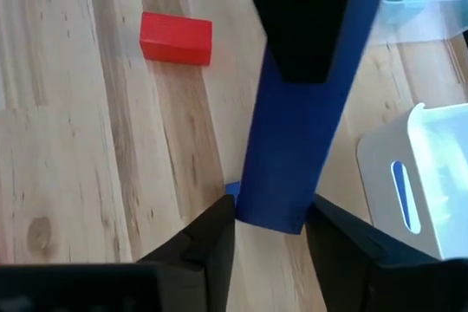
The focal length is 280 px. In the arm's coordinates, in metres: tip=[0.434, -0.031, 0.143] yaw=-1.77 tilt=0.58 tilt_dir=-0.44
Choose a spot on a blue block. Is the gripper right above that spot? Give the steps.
Blue block: at (296, 130)
Going straight down, the gripper lands at: (272, 204)
Offset right in the picture ~ 0.001 m
Offset up in the picture ~ 0.021 m
Picture right, in the arm's axes = (cos(yaw), sin(yaw)) = (cos(-1.77), sin(-1.77)) = (-0.198, -0.980)
Picture up, in the arm's axes = (-sin(yaw), cos(yaw)) = (0.980, -0.198)
Move = offset right * picture right + offset up * picture up = 0.001 * (-0.198, -0.980) + 0.021 * (0.980, -0.198) = (0.020, -0.005) m
Goal = tip + move = (0.434, -0.031) + (0.020, -0.005) = (0.454, -0.036) m
Distance to move = sqrt(0.020**2 + (-0.005)**2) = 0.021 m
Lined up (within 0.02 m)? 0.021 >= 0.02, so no
